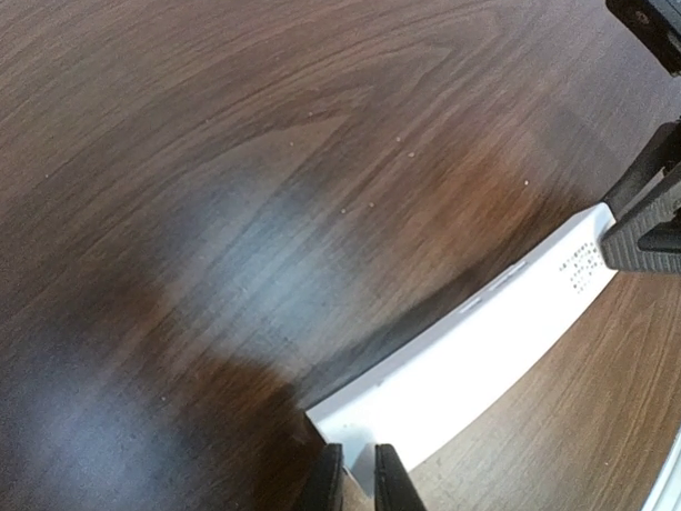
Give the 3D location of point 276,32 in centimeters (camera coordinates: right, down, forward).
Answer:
(-3.0, -10.3, 15.1)

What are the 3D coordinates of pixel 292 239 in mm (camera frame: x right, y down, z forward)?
(-17, -6, 129)

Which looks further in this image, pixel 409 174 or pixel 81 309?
pixel 409 174

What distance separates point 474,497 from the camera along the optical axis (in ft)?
0.391

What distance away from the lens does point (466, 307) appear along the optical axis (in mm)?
126

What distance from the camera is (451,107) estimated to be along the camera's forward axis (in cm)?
16.0

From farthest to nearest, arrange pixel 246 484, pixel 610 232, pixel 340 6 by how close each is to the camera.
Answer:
pixel 340 6 > pixel 610 232 > pixel 246 484

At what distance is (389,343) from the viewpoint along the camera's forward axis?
0.418 ft

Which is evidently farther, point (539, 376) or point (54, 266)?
point (539, 376)

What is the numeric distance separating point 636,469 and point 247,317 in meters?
0.218

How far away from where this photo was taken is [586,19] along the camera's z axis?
0.758 feet

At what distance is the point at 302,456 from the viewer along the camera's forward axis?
0.112 m

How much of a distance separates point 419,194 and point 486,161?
0.041 meters

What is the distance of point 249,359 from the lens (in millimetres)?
116

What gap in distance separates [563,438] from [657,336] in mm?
97

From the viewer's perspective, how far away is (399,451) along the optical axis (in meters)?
0.095

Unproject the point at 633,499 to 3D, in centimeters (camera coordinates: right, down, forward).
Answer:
(16.5, 13.7, 13.3)

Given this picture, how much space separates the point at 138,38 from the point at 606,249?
22.5 cm

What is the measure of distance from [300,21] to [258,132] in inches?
2.70

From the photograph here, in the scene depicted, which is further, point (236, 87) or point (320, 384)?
point (236, 87)

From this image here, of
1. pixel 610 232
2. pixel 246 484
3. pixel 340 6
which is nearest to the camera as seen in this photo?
pixel 246 484

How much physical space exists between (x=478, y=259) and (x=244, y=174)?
9.6cm

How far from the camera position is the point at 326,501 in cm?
6.4
